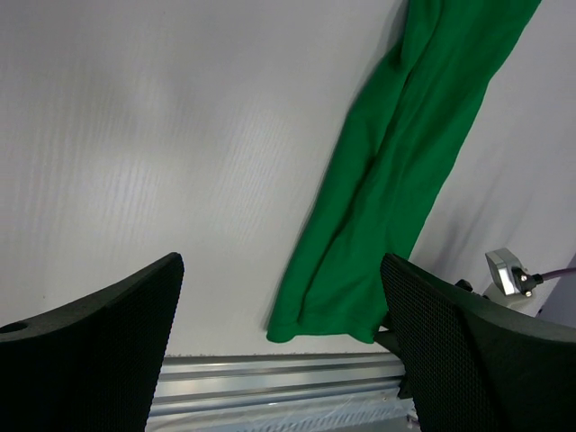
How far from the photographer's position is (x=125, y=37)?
21.8 centimetres

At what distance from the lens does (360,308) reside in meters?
0.408

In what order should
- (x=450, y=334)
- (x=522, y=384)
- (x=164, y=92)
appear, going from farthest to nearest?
(x=164, y=92)
(x=450, y=334)
(x=522, y=384)

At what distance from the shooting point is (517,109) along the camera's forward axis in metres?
0.408

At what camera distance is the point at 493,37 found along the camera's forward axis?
1.068ft

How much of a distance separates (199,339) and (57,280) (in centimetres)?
13.6

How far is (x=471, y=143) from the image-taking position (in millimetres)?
395

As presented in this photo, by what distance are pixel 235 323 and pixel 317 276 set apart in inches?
3.69

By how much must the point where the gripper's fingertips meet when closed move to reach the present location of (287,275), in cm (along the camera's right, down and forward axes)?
(0.2, 3.9, 20.0)

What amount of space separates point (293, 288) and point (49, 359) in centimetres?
29.9

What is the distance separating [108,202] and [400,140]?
0.254 meters

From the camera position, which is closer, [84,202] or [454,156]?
[84,202]

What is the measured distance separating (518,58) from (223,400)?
1.600 ft

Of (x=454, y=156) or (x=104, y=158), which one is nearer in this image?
(x=104, y=158)

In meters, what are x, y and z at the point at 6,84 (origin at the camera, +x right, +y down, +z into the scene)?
(-0.163, -0.078, 0.202)

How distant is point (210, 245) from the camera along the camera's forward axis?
0.993 feet

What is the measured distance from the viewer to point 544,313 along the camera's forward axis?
74.1 centimetres

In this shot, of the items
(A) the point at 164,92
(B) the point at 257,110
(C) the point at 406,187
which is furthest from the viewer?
(C) the point at 406,187

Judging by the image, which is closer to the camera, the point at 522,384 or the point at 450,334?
the point at 522,384

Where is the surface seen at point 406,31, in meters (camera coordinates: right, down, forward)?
(0.097, -0.154, 0.289)

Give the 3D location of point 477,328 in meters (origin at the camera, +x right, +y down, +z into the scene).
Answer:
(0.041, 0.024, 0.076)

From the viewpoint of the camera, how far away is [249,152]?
11.20 inches

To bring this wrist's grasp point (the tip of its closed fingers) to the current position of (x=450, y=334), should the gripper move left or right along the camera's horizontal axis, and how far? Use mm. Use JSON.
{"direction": "right", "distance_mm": 44}

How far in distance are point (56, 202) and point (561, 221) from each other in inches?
26.79

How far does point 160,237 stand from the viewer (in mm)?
280

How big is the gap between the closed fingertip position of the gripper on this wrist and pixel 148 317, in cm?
5.9

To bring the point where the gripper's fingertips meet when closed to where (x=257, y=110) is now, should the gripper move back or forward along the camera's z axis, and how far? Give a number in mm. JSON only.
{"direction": "forward", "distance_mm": 124}
